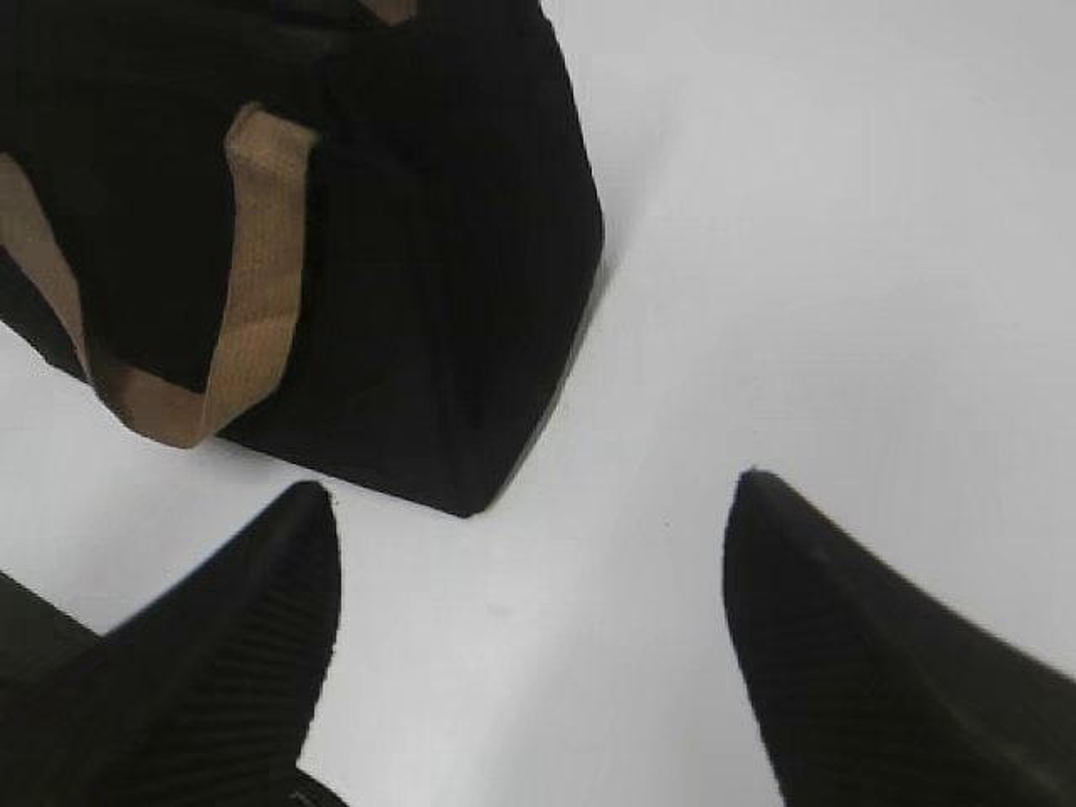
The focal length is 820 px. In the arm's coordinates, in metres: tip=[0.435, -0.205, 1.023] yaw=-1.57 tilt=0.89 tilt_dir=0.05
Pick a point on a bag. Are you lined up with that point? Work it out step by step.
Bag: at (300, 226)
Spot straight below the gripper: (560, 700)
Gap right in the picture ≈ -0.069 m
Gap up in the picture ≈ 0.112 m
Picture right, in the arm's axes = (cos(yaw), sin(yaw)) = (cos(-1.57), sin(-1.57)) = (0.001, -1.000)
Picture up, in the arm's axes = (-sin(yaw), cos(yaw)) = (1.000, 0.001)
Move = gap right × picture right + gap up × picture up = -0.069 × (0.001, -1.000) + 0.112 × (1.000, 0.001) = (0.112, 0.069) m
Goal = tip + move = (0.435, -0.205) + (0.112, 0.069) = (0.547, -0.136) m
Distance to move = √(0.112² + 0.069²) = 0.132 m
Lined up (within 0.02 m)? 0.132 ≥ 0.02, so no
